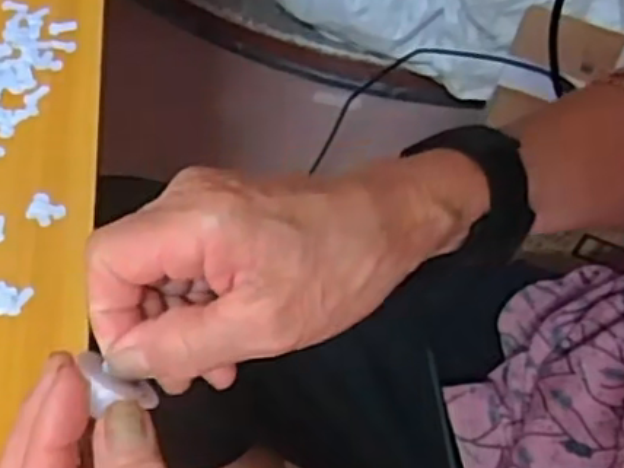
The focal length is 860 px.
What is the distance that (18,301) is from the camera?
410 mm

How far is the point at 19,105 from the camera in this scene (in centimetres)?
47.9

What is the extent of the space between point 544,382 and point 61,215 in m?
0.259

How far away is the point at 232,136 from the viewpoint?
1471 millimetres

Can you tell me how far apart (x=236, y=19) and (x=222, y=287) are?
95.1cm

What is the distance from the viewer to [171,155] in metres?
1.503

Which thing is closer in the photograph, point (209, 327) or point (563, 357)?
point (209, 327)

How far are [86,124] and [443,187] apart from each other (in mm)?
232

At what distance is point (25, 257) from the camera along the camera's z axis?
426 millimetres

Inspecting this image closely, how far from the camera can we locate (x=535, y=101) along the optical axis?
0.830m

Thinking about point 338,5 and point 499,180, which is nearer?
point 499,180

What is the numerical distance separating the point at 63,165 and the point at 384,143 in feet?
2.555

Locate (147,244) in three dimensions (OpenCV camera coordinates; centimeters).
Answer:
(-5.5, 0.3, 28.8)

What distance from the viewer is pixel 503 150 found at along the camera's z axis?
34.2 cm

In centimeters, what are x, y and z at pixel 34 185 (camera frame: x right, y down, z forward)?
(-14.7, -2.6, 44.8)

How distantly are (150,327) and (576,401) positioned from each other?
22.7 cm

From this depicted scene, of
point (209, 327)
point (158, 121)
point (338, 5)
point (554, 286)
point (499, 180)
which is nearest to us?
point (209, 327)

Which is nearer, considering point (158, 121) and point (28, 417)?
point (28, 417)

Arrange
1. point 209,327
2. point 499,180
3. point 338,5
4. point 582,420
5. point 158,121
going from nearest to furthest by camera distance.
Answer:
point 209,327
point 499,180
point 582,420
point 338,5
point 158,121

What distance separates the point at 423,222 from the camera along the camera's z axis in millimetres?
315

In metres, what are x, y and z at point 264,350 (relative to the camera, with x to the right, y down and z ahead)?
(-0.016, 0.039, 0.294)

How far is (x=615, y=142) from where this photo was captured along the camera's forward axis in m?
0.380

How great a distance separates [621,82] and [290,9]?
2.538 feet
